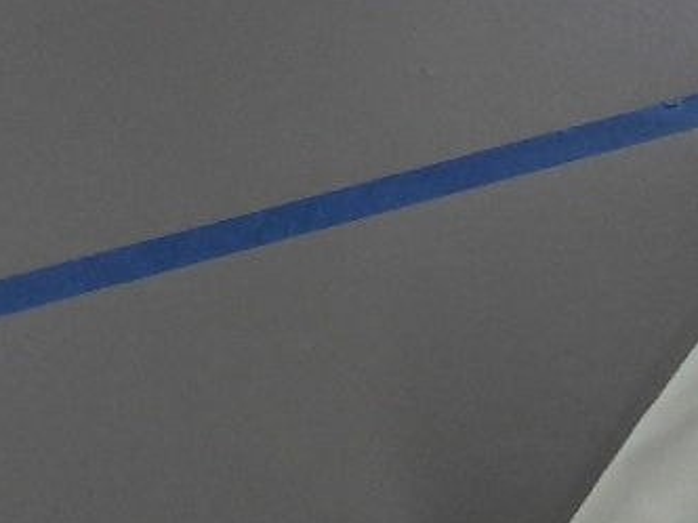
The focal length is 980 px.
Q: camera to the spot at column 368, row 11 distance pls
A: about 27.5 cm
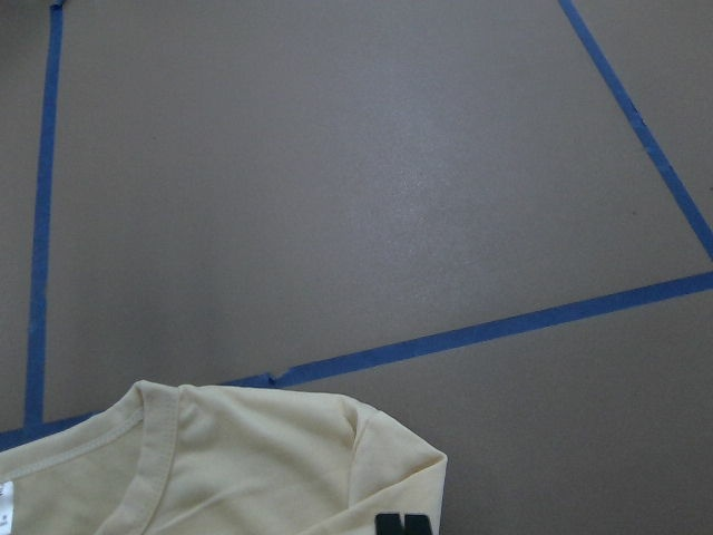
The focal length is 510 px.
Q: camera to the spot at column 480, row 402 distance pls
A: about 26.9 cm
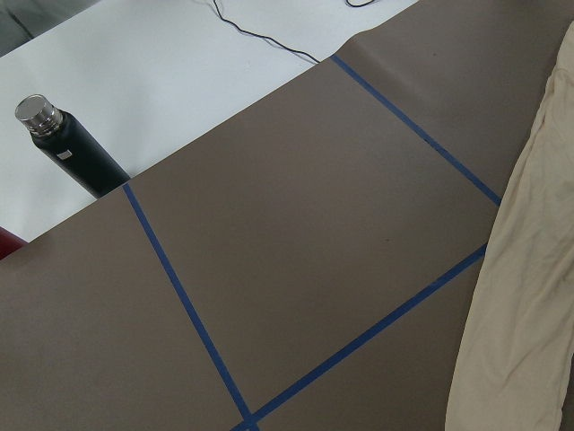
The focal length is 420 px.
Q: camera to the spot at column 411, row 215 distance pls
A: about 54.3 cm
